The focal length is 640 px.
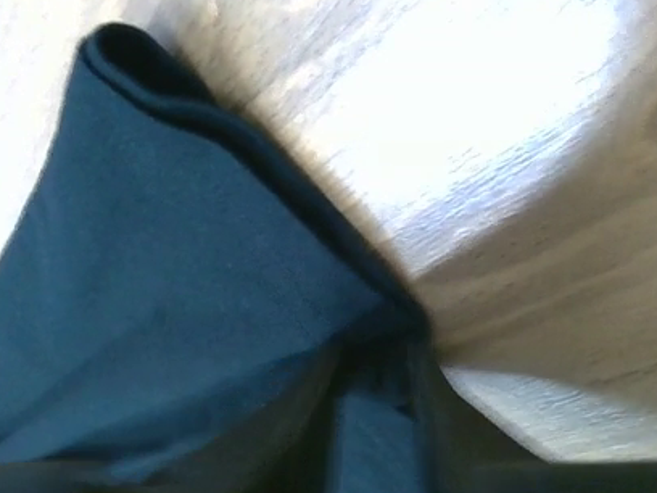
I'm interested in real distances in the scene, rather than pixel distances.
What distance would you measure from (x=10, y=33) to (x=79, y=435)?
170 mm

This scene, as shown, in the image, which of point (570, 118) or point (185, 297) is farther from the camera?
point (185, 297)

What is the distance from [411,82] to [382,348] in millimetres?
65

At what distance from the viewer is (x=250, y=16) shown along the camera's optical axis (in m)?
0.140

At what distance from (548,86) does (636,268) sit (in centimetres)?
3.7

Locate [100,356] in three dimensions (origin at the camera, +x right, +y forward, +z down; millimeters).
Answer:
(-83, 243, 41)

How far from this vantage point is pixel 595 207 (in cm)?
11.0

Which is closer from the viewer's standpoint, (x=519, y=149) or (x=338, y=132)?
(x=519, y=149)

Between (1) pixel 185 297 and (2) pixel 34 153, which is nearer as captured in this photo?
(1) pixel 185 297

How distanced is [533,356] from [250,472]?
0.253 feet

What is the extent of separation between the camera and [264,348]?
17.9cm

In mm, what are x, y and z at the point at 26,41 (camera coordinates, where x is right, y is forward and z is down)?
(-85, 193, -58)

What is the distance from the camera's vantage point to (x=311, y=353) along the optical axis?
168mm

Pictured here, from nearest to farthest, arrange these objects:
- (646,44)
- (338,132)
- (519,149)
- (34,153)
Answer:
1. (646,44)
2. (519,149)
3. (338,132)
4. (34,153)

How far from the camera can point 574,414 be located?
13.3 centimetres

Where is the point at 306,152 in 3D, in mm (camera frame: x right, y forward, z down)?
(-5, 147, -21)

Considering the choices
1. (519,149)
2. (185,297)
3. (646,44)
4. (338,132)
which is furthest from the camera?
(185,297)

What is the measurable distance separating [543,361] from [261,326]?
78 millimetres

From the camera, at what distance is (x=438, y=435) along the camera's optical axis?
89mm

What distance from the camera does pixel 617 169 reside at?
10.5 centimetres

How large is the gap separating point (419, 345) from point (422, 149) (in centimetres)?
4.6

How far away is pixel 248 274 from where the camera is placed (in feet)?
0.558

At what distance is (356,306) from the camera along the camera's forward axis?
152mm
